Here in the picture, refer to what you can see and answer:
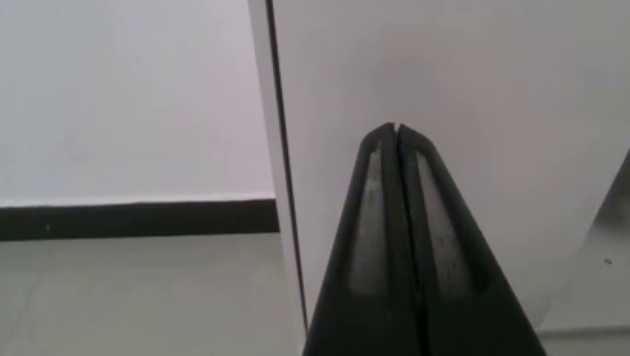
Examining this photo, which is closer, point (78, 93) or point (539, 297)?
point (539, 297)

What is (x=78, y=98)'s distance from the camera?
67.9 centimetres

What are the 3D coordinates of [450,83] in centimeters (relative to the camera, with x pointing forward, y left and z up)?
(30.4, -8.5, 5.9)

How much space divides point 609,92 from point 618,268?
14.94 inches

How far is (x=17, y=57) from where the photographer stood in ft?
2.09

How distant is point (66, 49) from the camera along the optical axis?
630mm

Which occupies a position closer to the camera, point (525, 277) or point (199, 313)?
point (525, 277)

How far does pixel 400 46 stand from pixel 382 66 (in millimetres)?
16

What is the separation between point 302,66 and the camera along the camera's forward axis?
29.1 cm

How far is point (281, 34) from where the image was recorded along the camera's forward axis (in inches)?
10.88

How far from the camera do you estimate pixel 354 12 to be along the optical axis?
0.27m

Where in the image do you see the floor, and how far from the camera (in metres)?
[69, 326], 0.749 metres

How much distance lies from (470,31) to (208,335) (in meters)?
0.59

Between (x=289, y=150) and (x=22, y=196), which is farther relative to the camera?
(x=22, y=196)

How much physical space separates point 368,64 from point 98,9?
431 mm

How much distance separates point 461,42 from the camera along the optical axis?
0.28 meters

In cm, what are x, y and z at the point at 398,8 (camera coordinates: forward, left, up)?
(26.9, -4.6, 9.3)

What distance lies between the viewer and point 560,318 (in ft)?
1.82
